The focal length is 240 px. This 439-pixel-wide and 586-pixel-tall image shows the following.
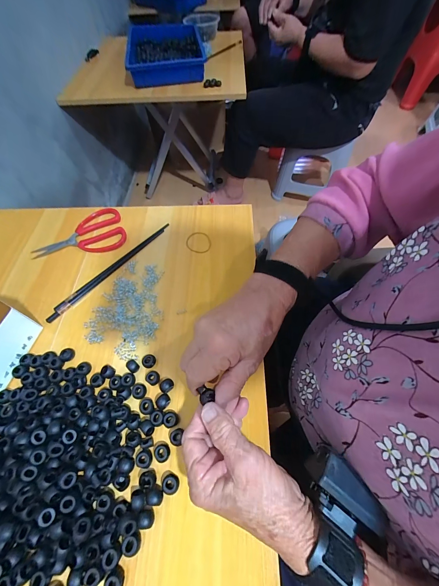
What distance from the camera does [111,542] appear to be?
23.2 cm

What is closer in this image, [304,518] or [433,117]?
[304,518]

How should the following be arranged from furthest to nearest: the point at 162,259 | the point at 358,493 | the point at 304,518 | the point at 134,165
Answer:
the point at 134,165, the point at 162,259, the point at 358,493, the point at 304,518

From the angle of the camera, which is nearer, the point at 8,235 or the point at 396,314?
the point at 396,314

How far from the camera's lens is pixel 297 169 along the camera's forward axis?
145.0 centimetres

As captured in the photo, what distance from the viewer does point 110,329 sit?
35.8cm

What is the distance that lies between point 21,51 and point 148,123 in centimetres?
86.1

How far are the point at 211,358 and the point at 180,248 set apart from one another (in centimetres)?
26.7

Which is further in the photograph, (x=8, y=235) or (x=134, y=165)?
(x=134, y=165)

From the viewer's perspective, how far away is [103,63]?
38.06 inches

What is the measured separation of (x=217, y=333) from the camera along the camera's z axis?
22.0 cm

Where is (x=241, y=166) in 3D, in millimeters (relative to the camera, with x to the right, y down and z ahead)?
(123, -710, 1369)

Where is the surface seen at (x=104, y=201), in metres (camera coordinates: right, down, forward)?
(-0.519, -0.410, 1.103)

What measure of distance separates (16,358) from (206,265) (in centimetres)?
29.9

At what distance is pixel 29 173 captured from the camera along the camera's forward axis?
684 millimetres

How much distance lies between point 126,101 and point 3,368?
2.872 ft

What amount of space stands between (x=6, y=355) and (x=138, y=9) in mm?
1974

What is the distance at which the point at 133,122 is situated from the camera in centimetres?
142.1

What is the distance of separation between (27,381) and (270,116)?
3.516 feet

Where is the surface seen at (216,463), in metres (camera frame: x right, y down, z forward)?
(-0.003, 0.155, 0.222)

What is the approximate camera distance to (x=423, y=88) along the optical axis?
157.8cm

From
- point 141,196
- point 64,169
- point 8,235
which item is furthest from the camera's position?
point 141,196

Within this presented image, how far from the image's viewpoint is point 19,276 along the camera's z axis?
41.8 centimetres
